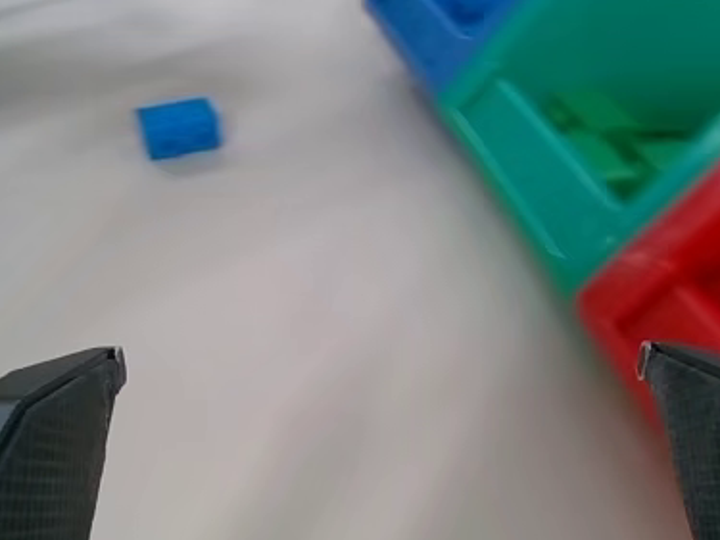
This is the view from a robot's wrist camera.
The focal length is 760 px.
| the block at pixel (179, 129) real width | 21 millimetres. |
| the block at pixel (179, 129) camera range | 304 millimetres. |
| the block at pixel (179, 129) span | 31 millimetres. |
